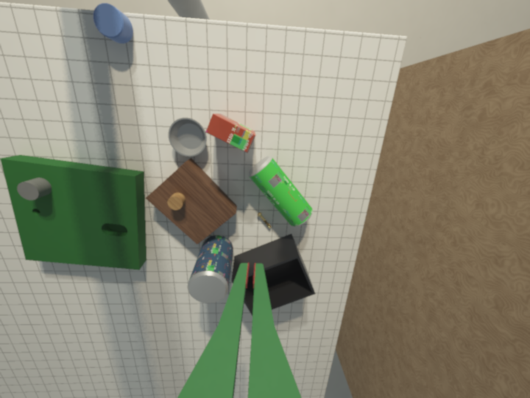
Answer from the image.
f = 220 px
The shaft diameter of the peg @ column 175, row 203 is 0.025 m.
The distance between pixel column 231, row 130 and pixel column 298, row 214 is 0.185 m.
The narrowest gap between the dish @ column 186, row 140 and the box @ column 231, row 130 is 0.012 m.
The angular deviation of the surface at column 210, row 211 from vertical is 90°.
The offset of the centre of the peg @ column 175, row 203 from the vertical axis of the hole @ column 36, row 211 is 0.249 m.
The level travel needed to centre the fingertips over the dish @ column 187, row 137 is 0.133 m.
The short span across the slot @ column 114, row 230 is 0.025 m.
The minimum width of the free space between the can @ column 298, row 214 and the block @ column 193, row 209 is 0.062 m.
